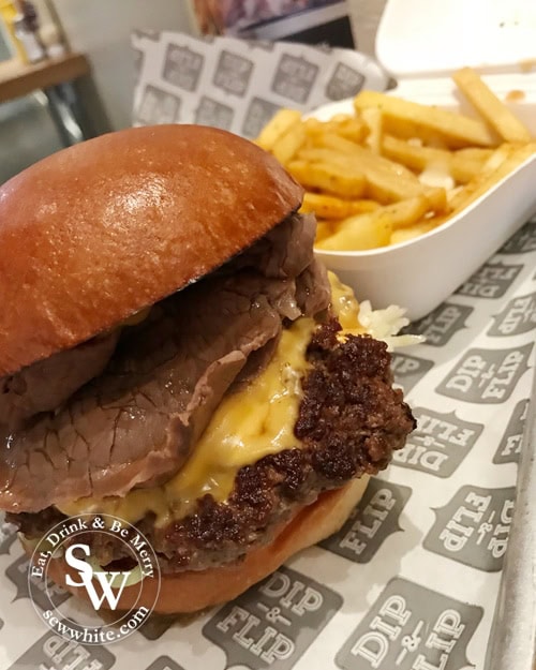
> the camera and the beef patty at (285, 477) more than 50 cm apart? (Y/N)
N.
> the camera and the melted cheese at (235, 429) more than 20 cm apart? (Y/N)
Y.
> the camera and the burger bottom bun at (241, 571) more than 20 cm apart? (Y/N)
Y.
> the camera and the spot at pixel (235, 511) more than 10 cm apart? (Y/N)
Y.
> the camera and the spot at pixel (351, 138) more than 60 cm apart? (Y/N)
N.
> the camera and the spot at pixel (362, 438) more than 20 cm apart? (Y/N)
Y.
